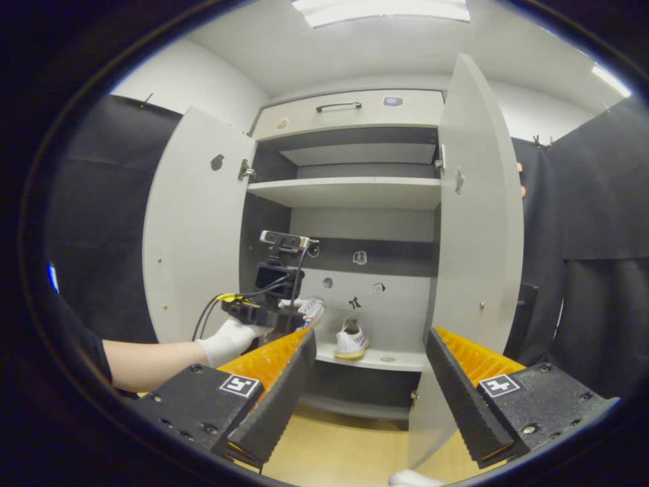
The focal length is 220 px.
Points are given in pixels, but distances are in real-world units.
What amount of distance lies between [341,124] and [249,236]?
0.402 metres

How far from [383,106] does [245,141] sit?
1.168 feet

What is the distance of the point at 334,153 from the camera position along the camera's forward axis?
630mm

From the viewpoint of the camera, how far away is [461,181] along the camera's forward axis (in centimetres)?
23.5

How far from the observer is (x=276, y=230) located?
716 mm

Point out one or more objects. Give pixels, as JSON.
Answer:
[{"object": "ceiling light", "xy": [380, 9]}, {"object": "white wall", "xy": [194, 78]}, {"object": "pale wooden floor", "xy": [340, 449]}]

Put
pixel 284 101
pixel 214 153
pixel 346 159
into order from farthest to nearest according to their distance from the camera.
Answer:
pixel 346 159 → pixel 284 101 → pixel 214 153

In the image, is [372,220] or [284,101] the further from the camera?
[372,220]

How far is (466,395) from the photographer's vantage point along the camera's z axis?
56mm

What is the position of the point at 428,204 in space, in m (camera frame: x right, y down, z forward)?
(0.286, -0.126, 0.542)

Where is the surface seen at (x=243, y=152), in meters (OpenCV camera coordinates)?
(-0.220, -0.259, 0.485)

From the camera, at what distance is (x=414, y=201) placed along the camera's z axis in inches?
21.00

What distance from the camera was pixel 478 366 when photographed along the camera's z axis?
0.072 meters

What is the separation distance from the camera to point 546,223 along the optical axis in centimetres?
61.4

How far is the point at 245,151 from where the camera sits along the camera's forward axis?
0.491m

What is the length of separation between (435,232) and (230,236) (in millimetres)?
564

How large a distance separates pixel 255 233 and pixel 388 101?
20.78 inches

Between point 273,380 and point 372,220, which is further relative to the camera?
point 372,220
